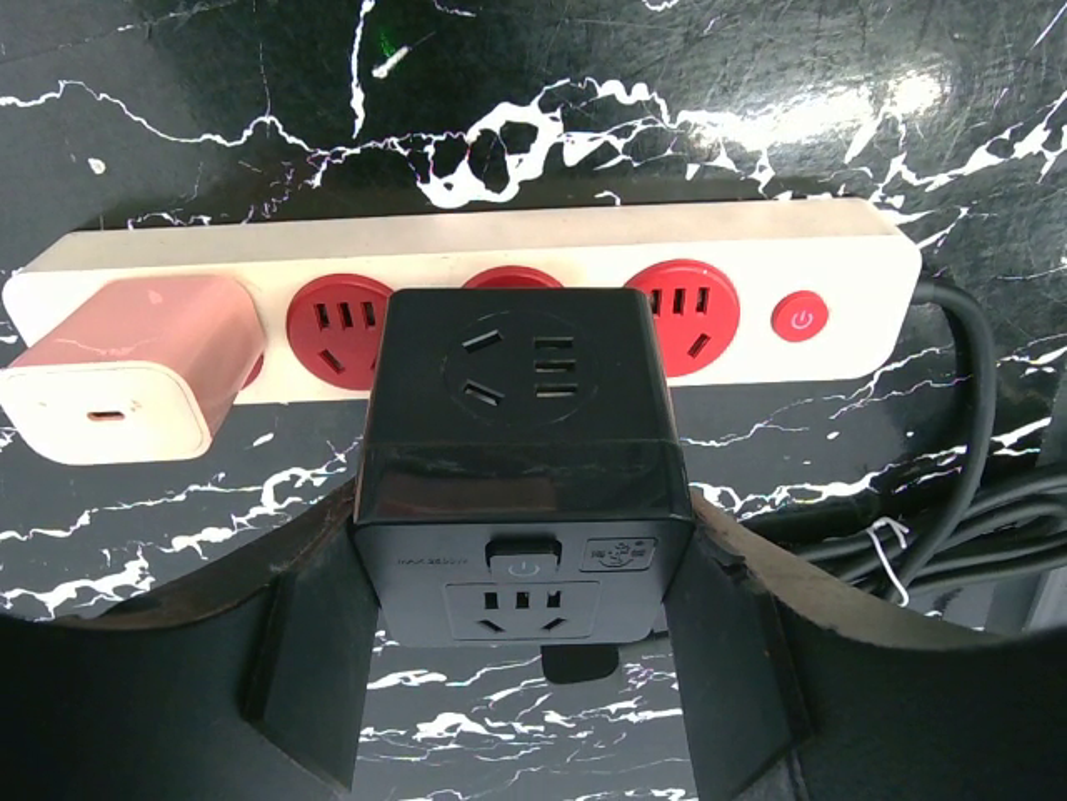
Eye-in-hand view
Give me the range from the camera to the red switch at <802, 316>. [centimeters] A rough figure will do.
18 cm
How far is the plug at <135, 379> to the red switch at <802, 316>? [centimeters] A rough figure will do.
17 cm
